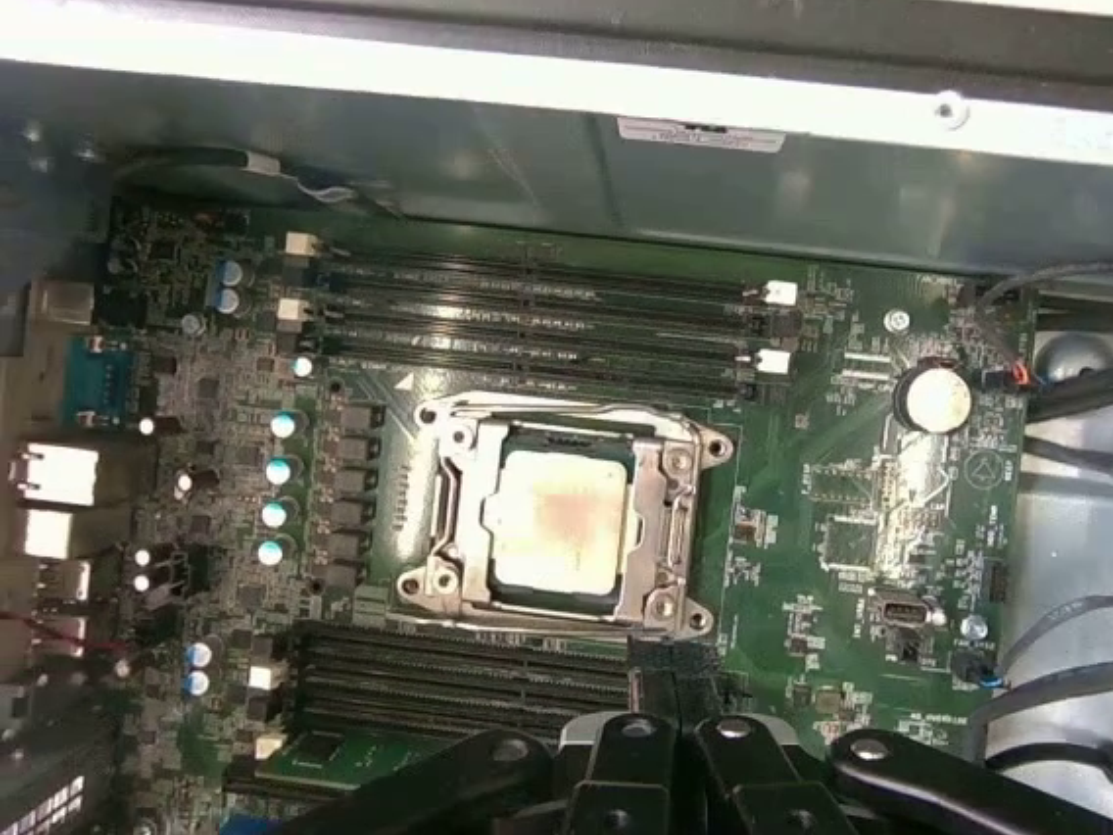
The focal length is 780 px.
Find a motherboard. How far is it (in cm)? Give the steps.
Pixel: (467, 457)
Endpoints: (134, 520), (1006, 547)
Apparent span = sqrt((1006 - 134)^2 + (547 - 520)^2) = 872 px
Actual span: about 28.8 cm
Distance from the camera = focal length * actual span / apparent span = 780 * 28.8 / 872 = 25.8 cm
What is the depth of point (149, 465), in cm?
25.6
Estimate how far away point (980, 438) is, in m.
0.25
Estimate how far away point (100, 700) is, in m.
0.26
